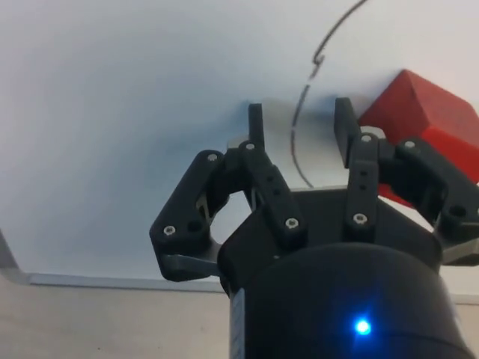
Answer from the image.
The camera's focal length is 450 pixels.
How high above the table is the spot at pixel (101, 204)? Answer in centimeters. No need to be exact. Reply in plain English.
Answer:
Measured up from the table, the spot at pixel (101, 204) is at 0 centimeters.
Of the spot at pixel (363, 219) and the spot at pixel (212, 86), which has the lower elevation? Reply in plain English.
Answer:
The one that's lower is the spot at pixel (212, 86).
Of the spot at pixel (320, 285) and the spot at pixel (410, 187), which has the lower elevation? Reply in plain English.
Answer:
The one that's lower is the spot at pixel (410, 187).
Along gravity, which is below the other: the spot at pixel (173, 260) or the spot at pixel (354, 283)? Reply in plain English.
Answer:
Of the spot at pixel (173, 260) and the spot at pixel (354, 283), the spot at pixel (173, 260) is lower.
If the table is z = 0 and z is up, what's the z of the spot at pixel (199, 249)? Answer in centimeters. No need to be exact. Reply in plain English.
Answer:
The spot at pixel (199, 249) is 12 centimeters above the table.
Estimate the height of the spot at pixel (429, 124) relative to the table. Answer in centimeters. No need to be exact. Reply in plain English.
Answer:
Relative to the table, the height of the spot at pixel (429, 124) is 4 centimeters.
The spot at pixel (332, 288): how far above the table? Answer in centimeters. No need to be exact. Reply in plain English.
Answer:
Relative to the table, the height of the spot at pixel (332, 288) is 16 centimeters.
